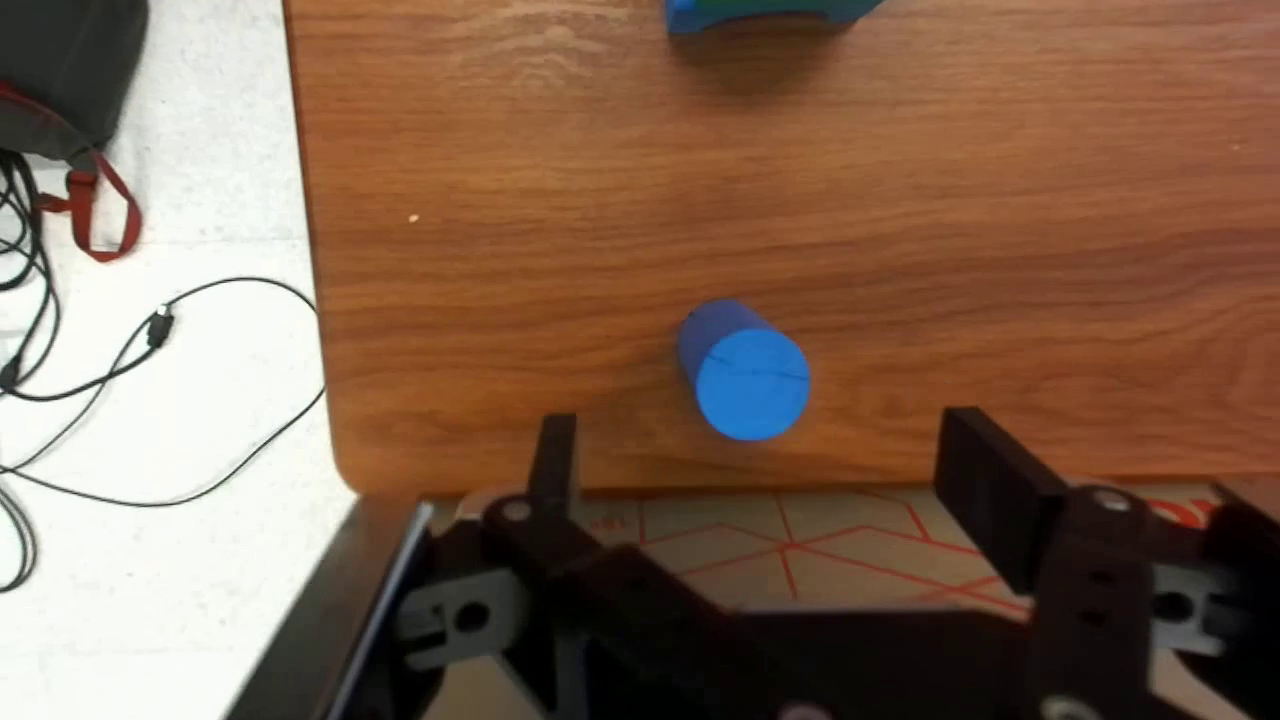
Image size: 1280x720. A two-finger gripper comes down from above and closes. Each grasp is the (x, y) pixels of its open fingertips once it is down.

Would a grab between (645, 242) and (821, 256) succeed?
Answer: No

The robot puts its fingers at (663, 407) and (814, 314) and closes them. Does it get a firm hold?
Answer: Yes

